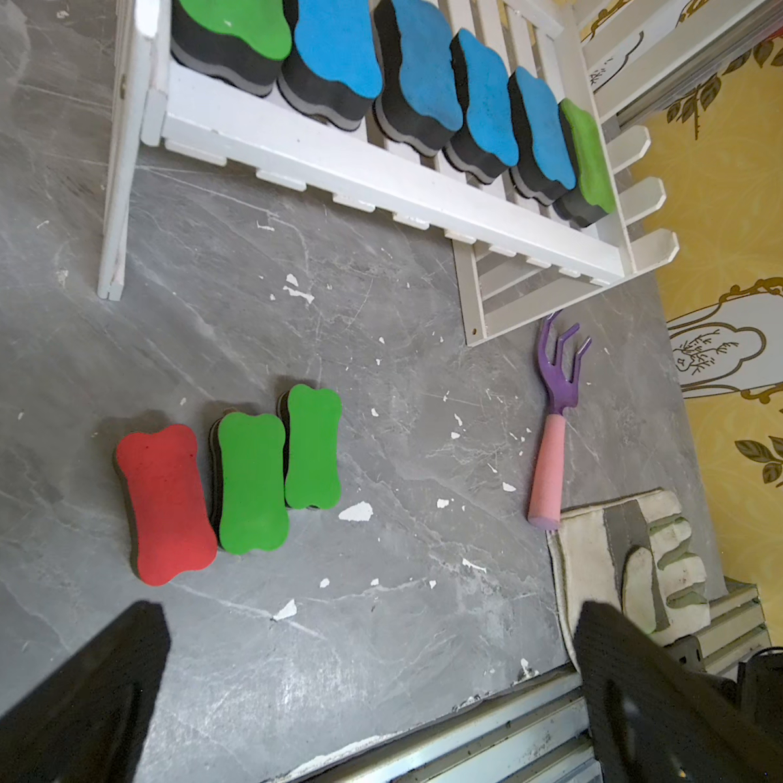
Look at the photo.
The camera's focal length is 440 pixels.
distance gripper fingertips→the hand rake at (552, 448)? Tell me briefly.
About 35.5 centimeters from the hand rake at (552, 448).
